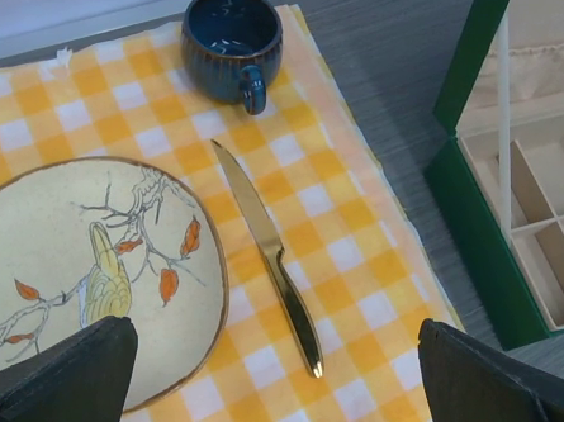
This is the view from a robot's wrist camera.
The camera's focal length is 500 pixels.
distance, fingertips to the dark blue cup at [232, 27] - 36.5cm
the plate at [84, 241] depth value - 37.4cm
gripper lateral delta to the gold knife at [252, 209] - 2.2cm left
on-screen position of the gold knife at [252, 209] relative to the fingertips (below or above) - above
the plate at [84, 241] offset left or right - 14.7cm left
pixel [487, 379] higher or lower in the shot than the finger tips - lower
